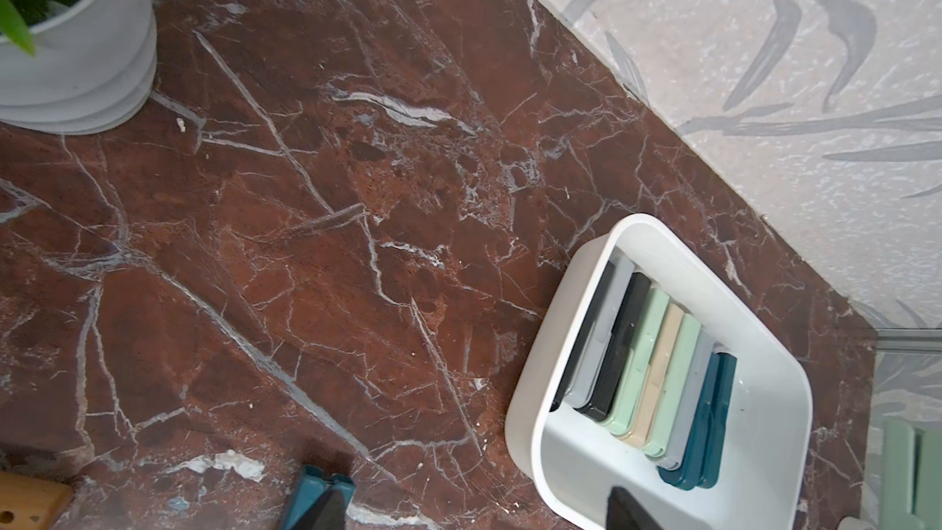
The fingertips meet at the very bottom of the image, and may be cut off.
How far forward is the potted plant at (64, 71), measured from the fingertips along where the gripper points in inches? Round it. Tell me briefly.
Around 5 inches to go.
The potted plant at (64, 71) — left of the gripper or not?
yes
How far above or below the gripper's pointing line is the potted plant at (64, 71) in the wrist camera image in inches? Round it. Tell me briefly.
A correction of 4 inches up.
